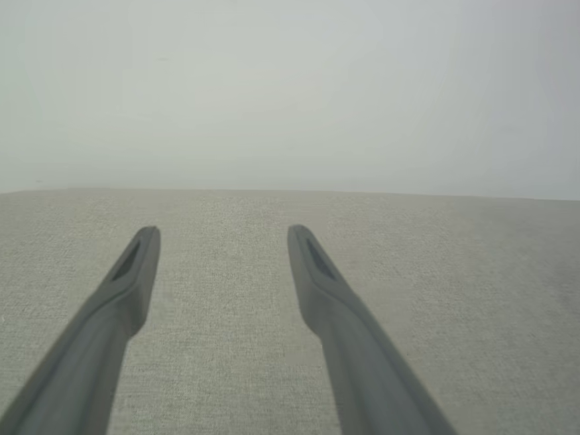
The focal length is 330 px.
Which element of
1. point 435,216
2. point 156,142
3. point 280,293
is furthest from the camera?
point 156,142

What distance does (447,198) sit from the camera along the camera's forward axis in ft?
1.686

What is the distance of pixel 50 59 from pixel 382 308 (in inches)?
24.52

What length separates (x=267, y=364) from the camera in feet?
0.766

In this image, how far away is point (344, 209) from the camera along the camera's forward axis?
44.5 centimetres

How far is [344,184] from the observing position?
2.242ft

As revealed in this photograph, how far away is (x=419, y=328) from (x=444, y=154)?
0.493 metres

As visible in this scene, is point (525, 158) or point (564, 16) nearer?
point (564, 16)

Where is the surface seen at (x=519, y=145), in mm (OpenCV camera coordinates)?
(443, -141, 694)

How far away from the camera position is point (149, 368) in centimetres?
21.5

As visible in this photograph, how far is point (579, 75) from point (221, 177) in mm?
679

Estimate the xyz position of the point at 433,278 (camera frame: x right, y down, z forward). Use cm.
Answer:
(13.4, 5.8, 33.4)

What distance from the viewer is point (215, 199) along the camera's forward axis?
43.8 cm

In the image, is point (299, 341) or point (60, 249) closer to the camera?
point (299, 341)

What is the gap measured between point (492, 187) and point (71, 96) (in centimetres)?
84.5

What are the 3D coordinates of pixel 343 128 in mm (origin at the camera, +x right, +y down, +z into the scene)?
(97, -166, 623)

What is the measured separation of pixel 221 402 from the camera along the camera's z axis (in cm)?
20.6

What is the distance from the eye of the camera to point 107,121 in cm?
54.7

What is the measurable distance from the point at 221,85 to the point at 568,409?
0.566m

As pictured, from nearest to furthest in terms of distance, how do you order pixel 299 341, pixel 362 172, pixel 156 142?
pixel 299 341
pixel 156 142
pixel 362 172

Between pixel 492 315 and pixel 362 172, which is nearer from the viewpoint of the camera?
pixel 492 315

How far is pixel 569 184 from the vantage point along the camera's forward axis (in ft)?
2.485

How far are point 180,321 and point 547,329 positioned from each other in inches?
11.96
